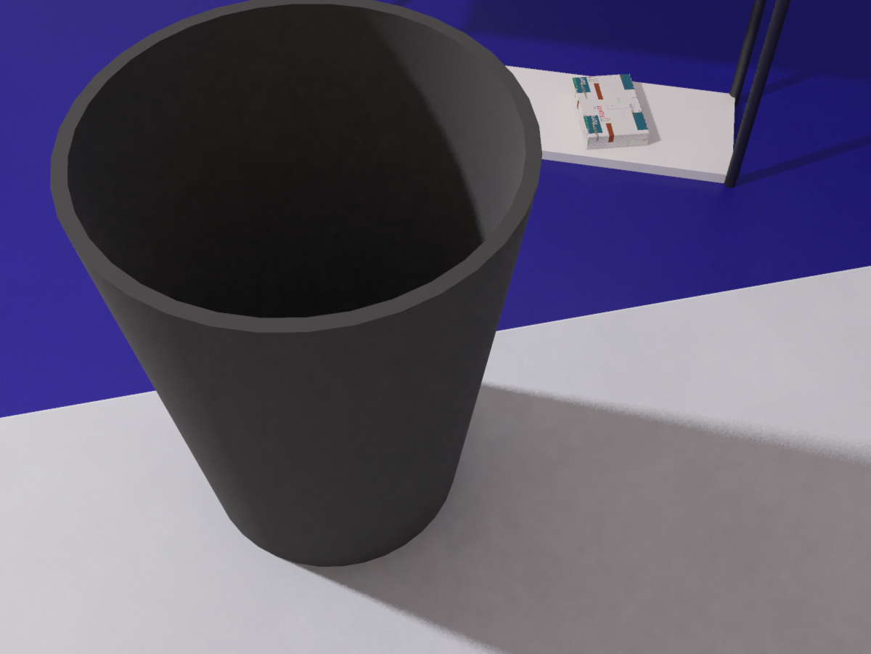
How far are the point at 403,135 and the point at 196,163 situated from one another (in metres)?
0.046

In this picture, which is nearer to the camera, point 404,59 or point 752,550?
point 404,59

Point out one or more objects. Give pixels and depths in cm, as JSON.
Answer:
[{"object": "cup", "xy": [306, 221], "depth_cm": 27.3}]

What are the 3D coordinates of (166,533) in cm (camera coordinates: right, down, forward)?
(-6.6, 5.1, 27.9)

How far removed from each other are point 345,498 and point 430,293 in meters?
0.071

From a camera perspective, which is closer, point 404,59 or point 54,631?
point 404,59

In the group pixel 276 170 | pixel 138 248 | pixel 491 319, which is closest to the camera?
pixel 491 319

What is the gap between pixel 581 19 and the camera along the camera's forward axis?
5.308ft

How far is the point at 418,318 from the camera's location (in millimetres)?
188

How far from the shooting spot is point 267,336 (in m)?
0.181

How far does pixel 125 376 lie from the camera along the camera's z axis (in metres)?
1.224

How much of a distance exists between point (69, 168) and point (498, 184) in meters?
0.083

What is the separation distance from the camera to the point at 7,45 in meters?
1.573

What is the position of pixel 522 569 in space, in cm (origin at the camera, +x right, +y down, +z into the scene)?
(2.1, 5.9, 27.4)

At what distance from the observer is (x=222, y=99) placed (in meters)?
0.243

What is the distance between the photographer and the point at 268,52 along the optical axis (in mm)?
240

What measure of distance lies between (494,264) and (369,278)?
9.4cm

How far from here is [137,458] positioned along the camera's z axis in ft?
0.960
